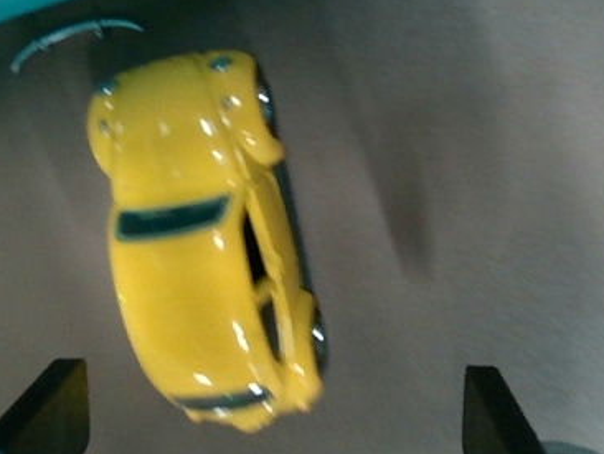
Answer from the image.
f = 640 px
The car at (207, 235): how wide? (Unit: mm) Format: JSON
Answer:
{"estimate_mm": 49}
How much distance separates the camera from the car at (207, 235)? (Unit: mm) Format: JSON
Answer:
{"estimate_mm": 153}
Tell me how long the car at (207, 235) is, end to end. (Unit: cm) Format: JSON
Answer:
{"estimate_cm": 10.1}
